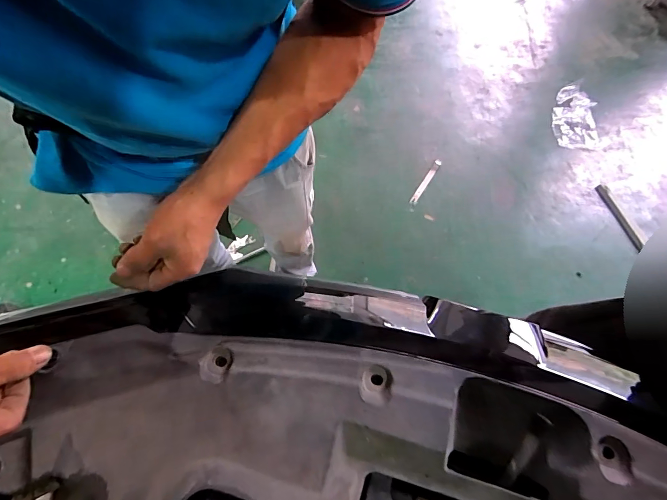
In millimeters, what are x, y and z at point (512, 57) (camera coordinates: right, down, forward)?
(768, -822, 1598)

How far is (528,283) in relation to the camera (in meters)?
1.239

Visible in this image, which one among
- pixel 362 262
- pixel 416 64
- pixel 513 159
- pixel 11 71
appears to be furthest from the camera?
pixel 416 64

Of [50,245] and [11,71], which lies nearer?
[11,71]

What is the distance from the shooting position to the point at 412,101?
163.2cm

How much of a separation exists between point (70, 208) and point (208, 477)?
140.7 cm

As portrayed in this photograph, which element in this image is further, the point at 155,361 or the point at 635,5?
the point at 635,5

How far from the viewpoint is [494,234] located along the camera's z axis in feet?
4.346

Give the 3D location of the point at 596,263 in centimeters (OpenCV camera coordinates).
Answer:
(88.3, 4.5, 125.3)

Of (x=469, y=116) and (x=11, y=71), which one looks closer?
(x=11, y=71)

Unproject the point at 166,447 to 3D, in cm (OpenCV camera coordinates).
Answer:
(-15.2, 18.0, 34.0)

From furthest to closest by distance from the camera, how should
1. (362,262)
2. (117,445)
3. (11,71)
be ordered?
(362,262)
(117,445)
(11,71)

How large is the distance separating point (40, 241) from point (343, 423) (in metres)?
1.492

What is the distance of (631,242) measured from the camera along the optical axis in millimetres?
1240

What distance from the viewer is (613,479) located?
321 mm

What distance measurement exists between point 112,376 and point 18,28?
0.292m

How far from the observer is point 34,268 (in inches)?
52.22

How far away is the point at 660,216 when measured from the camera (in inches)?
50.75

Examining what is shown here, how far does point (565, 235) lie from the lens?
1.312m

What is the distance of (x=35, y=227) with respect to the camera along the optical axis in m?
1.377

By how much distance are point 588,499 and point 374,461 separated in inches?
7.07

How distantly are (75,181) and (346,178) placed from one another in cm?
107.7

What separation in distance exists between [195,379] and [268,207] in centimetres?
32.1
